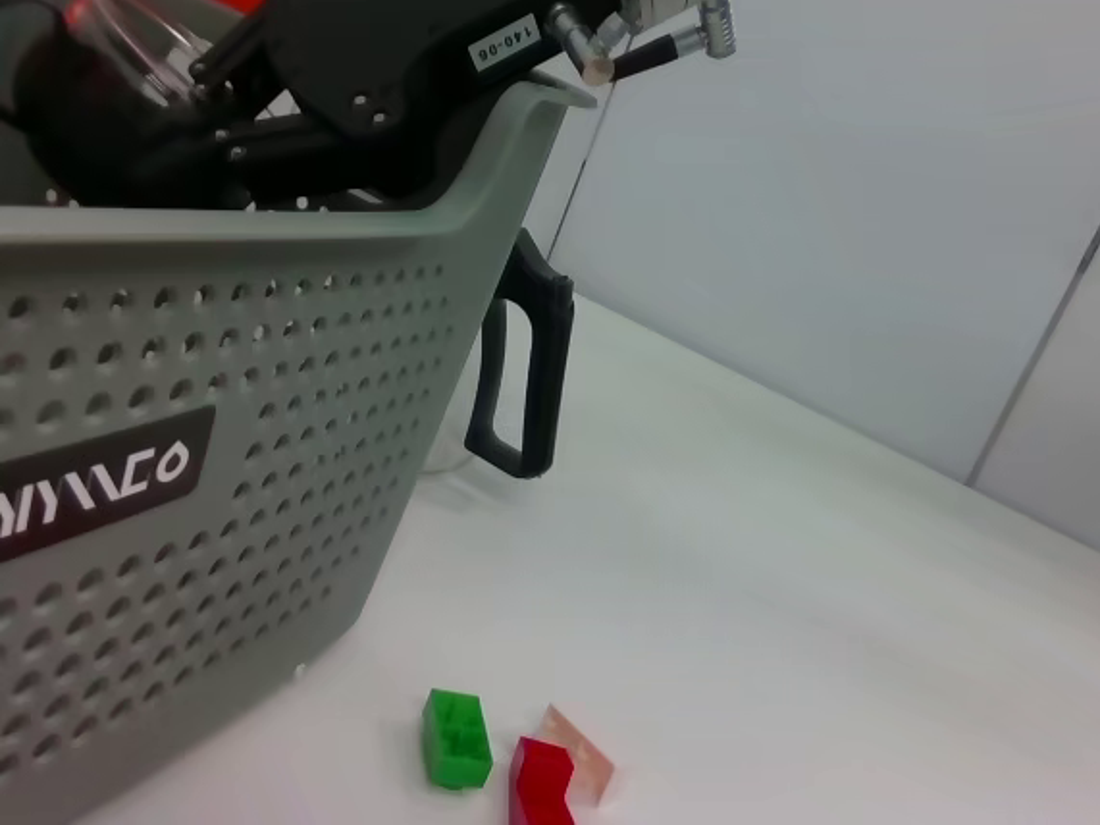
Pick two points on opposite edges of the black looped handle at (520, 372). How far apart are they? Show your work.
Actual size ≈ 10.0 cm
Opposite edges: (505, 473), (539, 254)
Size in the image = √((539 - 505)² + (473 - 254)²) = 222 px
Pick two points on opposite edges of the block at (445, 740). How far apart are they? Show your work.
Actual size ≈ 1.9 cm
Opposite edges: (422, 740), (488, 740)
Size in the image = 488 - 422 = 66 px
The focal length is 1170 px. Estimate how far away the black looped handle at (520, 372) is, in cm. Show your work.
Depth = focal length × actual size / size in the image = 1170 × 10.0 / 222 = 52.7 cm
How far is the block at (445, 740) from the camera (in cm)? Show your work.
Depth = focal length × actual size / size in the image = 1170 × 1.9 / 66 = 33.7 cm
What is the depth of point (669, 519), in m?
0.60
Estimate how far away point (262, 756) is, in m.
0.33
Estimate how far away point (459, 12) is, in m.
0.31
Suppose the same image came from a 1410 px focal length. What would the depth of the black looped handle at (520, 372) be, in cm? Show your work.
Depth = focal length × actual size / size in the image = 1410 × 10.0 / 222 = 63.5 cm
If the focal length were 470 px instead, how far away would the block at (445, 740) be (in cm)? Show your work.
Depth = focal length × actual size / size in the image = 470 × 1.9 / 66 = 13.5 cm
